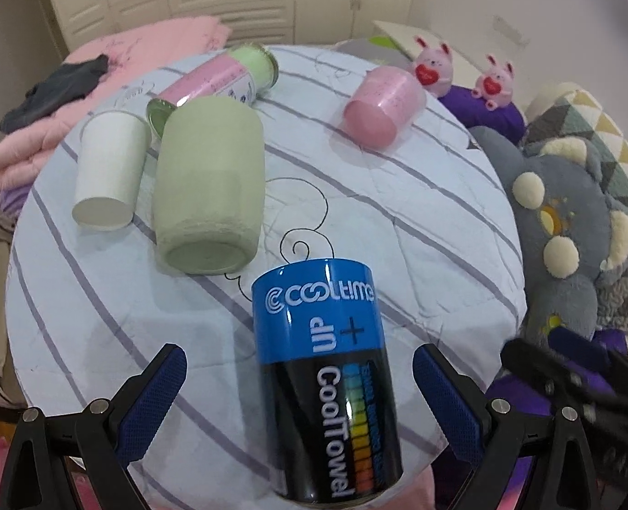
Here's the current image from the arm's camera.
Relative to the camera, the table seen at (74, 295) sits at a depth of 0.157 meters.
The can seen at (327, 382) lies at roughly 0.099 meters from the camera.
The distance from the camera to the green cup seen at (208, 184) comes out to 0.139 meters.
Measured from the camera, the spot at pixel (495, 304) is 0.182 meters away.
